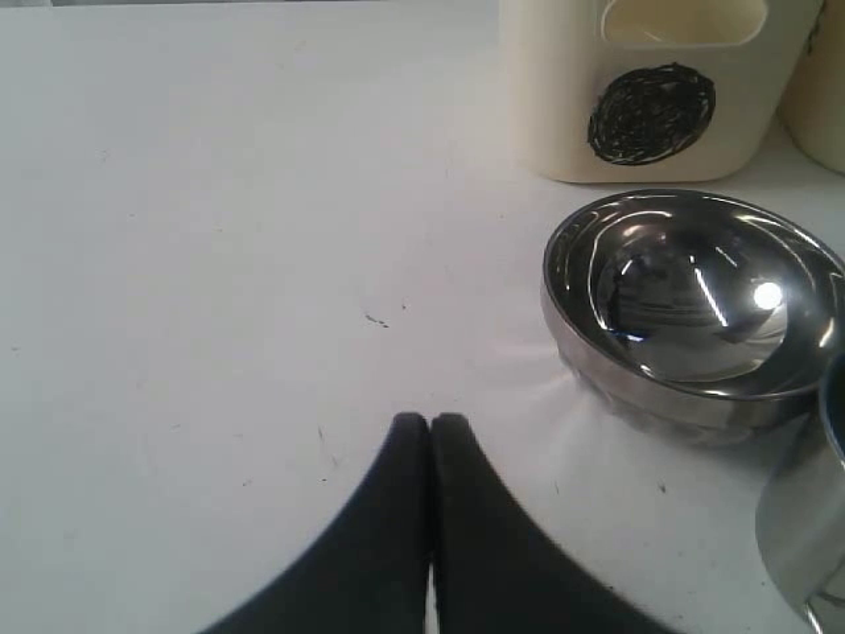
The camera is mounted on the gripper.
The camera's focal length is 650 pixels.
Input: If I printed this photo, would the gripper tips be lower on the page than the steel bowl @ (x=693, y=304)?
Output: Yes
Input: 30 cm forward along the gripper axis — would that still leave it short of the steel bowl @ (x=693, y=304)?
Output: No
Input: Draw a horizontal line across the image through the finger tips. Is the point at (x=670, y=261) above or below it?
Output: Above
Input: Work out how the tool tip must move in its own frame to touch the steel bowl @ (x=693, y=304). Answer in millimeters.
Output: Right 108 mm, down 27 mm, forward 143 mm
